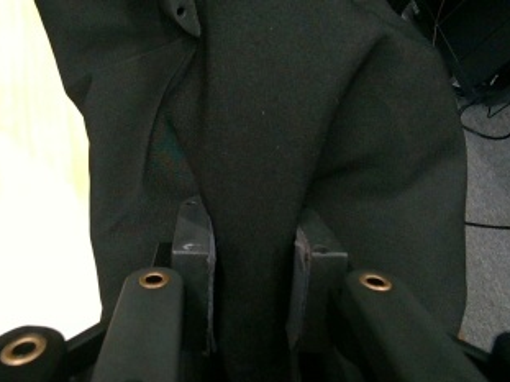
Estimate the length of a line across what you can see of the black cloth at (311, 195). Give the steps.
True size ≈ 13.4 cm
Edges: (92, 195), (464, 195)
Apparent size = 464 - 92 = 372 px
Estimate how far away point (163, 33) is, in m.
0.13
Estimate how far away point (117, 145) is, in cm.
13.8
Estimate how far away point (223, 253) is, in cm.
8.5
